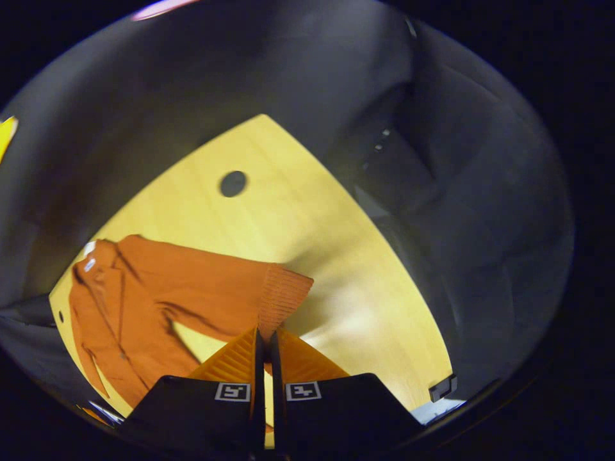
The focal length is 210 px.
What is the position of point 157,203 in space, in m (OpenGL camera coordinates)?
(-0.291, 0.063, -0.323)

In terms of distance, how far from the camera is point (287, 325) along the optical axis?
0.24 m

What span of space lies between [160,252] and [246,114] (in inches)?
12.94

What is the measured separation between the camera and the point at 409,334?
21.9 cm

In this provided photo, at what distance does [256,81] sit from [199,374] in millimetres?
410

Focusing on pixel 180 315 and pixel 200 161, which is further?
pixel 200 161

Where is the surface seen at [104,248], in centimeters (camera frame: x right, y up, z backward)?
(-42.1, -4.2, -27.3)

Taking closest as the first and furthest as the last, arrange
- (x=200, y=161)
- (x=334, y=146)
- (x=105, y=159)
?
(x=105, y=159) < (x=200, y=161) < (x=334, y=146)

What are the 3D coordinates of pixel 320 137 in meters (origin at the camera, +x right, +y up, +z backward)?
(0.045, 0.276, -0.496)

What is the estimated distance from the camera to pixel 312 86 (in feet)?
1.03

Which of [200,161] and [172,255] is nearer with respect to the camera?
[172,255]

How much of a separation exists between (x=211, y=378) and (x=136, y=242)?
35.7cm

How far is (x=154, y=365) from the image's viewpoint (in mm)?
209

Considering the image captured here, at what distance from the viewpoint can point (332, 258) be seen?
0.26 metres

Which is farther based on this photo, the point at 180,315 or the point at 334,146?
the point at 334,146

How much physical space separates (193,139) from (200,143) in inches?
0.97

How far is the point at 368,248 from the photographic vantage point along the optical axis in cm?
26.3

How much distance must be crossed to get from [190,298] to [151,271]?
98 millimetres

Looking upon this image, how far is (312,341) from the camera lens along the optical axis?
230 millimetres

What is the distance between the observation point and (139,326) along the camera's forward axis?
0.745 feet

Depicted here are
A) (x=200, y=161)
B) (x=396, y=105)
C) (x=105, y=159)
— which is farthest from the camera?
(x=396, y=105)

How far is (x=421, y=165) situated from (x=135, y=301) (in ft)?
2.58

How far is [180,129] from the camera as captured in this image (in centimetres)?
26.2
